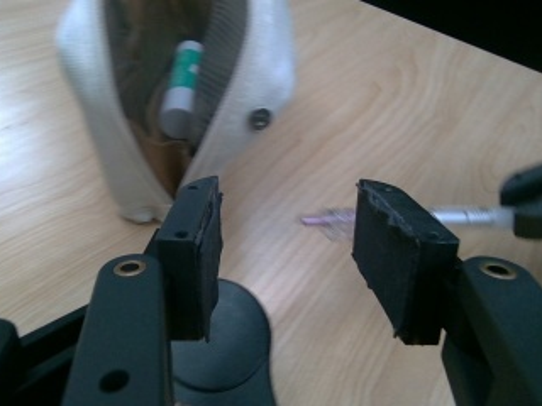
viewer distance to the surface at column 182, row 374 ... 5.3 inches.
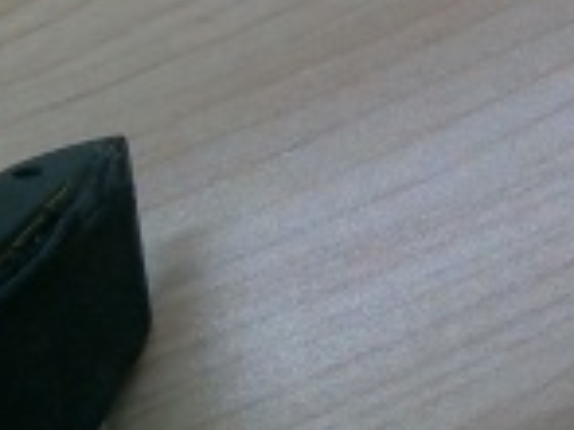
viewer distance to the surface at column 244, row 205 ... 4.2 inches.
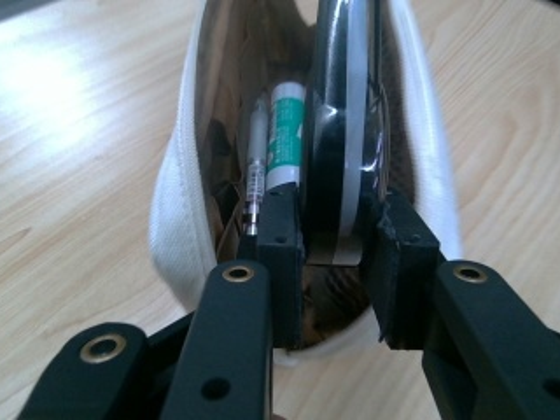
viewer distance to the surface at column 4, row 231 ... 8.2 inches.
